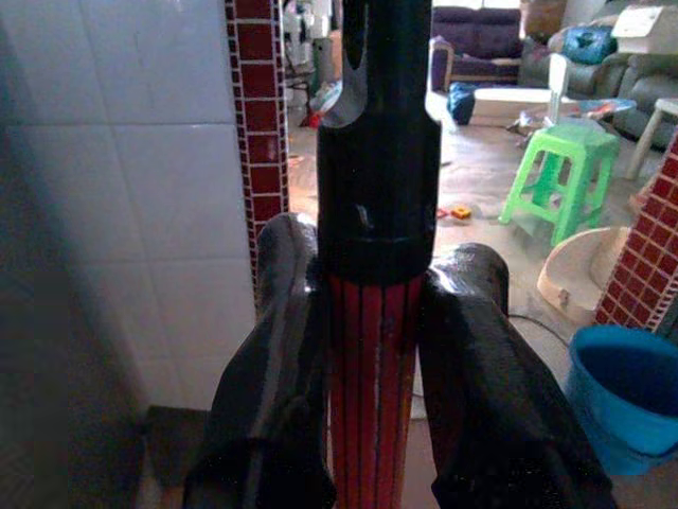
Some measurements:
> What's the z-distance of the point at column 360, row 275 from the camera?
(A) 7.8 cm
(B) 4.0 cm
(A) 7.8 cm
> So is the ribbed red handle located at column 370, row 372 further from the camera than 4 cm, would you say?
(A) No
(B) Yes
(B) Yes
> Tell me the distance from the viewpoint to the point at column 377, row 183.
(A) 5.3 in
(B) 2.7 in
(B) 2.7 in
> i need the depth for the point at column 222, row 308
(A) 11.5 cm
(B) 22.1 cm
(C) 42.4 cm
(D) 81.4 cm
(D) 81.4 cm
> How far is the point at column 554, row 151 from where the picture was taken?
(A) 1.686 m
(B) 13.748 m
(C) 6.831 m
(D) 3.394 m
(A) 1.686 m
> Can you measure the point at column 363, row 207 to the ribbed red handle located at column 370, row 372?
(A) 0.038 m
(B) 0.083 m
(A) 0.038 m
